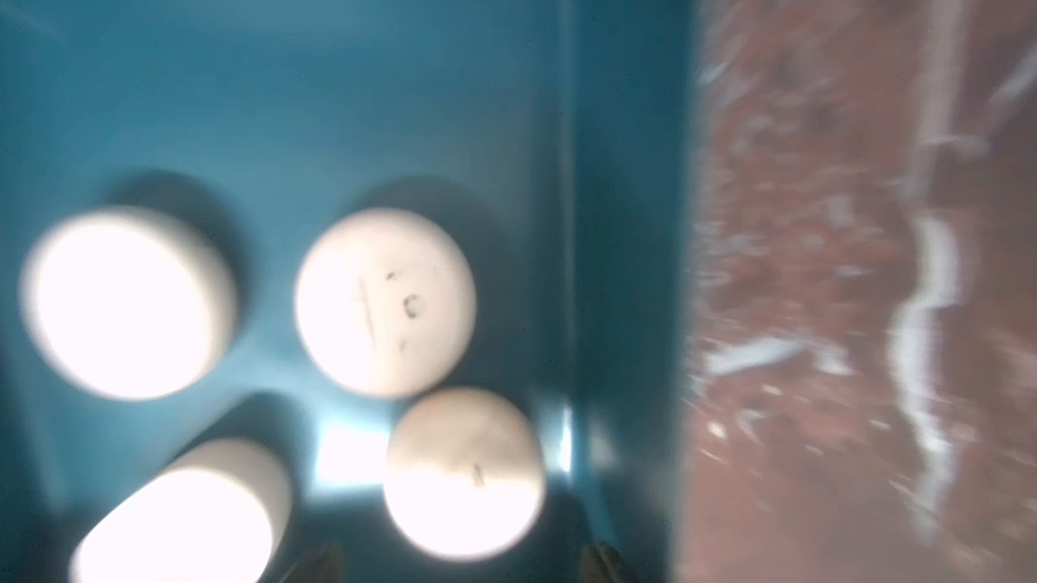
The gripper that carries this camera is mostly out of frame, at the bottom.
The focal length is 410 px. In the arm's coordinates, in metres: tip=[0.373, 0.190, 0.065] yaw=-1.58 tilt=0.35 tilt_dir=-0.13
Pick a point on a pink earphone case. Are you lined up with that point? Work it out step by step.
Pink earphone case: pixel (464, 472)
Spot straight below the gripper: (456, 503)
Gap right in the image: about 0.002 m
Gap up in the image: about 0.009 m
Image right, in the arm's axes = (cos(yaw), sin(yaw)) = (cos(-1.58), sin(-1.58)) = (-0.009, -1.000)
Image up, in the arm's axes = (-sin(yaw), cos(yaw)) = (1.000, -0.009)
Move = gap right * image right + gap up * image up = 0.002 * (-0.009, -1.000) + 0.009 * (1.000, -0.009) = (0.009, -0.002) m
Target = tip + move = (0.373, 0.190) + (0.009, -0.002) = (0.382, 0.188) m
Length of the move = sqrt(0.009^2 + (-0.002)^2) = 0.009 m
Lined up (within 0.02 m)? 0.009 < 0.02, so yes
